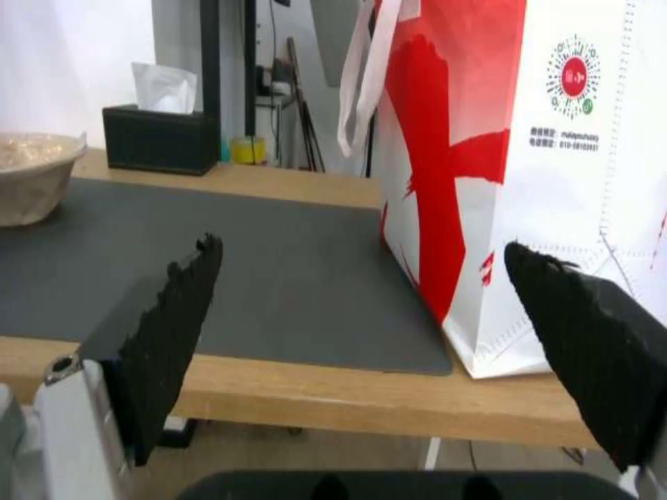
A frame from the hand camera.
Tell me if pixel (380, 410) is farther away than pixel (359, 289). Yes or no?
=> no
Estimate the camera's range to pixel (115, 255). I need it in cm.
=> roughly 42 cm
What's the range from the camera to pixel (444, 92)? I need it in cm.
=> roughly 28 cm
Which one is closer to the lens, pixel (304, 458) or pixel (37, 192), in this image?
=> pixel (37, 192)
How far into the scene is pixel (43, 257), counting from the camera? I need it in cm.
=> roughly 40 cm
